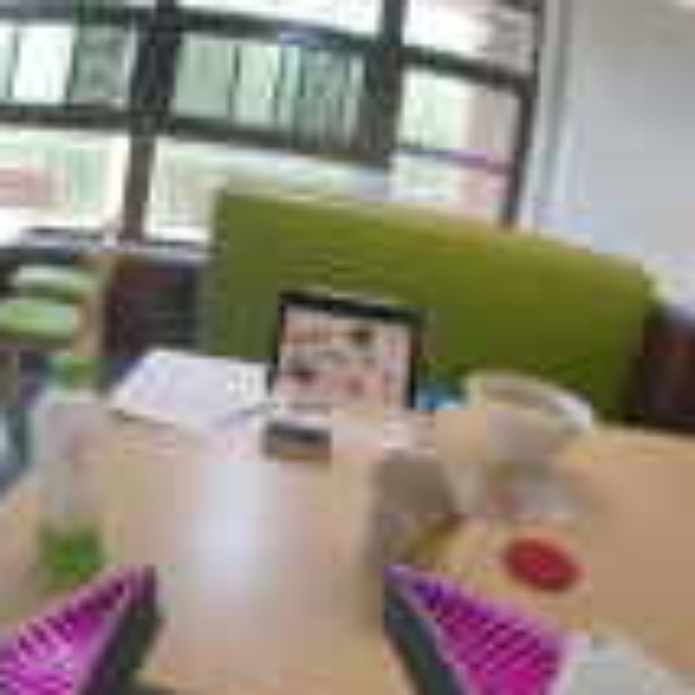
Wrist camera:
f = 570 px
| range to the white bowl at (522, 444) (cm) | 76 |
| camera range to the round wooden table at (302, 574) (cm) | 51 |
| measured depth of the surface at (133, 120) (cm) | 307 |
| the surface at (172, 217) depth (cm) | 337 |
| closer: the surface at (191, 529) or the surface at (276, 425) | surface at (191, 529) |
| camera-nearest of the surface at (522, 159) and the surface at (379, 16) | surface at (379, 16) |
| the surface at (594, 496) distance from lens (cm) | 78 |
